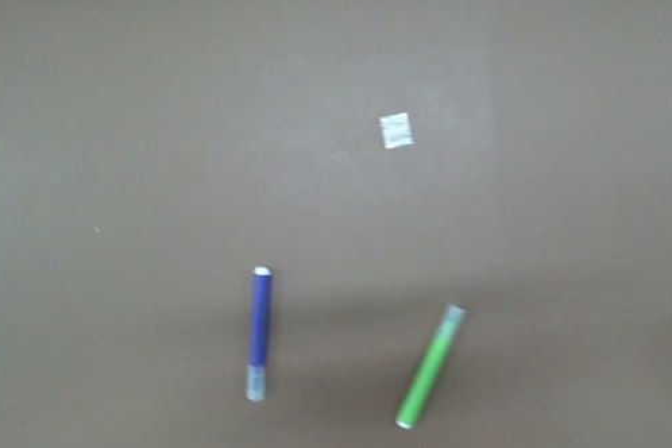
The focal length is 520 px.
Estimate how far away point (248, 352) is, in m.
0.52
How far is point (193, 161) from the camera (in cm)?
48.9
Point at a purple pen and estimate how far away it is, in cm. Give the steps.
Position in the image: (261, 297)
Endpoints: (255, 401), (263, 268)
Size in pixels = sqrt((263 - 255)**2 + (401 - 268)**2) = 133 px
Actual size ~ 13.7 cm
Depth = focal length * actual size / size in pixels = 520 * 13.7 / 133 = 53.6 cm
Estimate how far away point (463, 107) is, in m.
0.48
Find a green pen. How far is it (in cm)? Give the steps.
Position in the image: (435, 356)
Endpoints: (402, 427), (458, 307)
Size in pixels = sqrt((458 - 402)**2 + (427 - 307)**2) = 132 px
Actual size ~ 13.3 cm
Depth = focal length * actual size / size in pixels = 520 * 13.3 / 132 = 52.4 cm
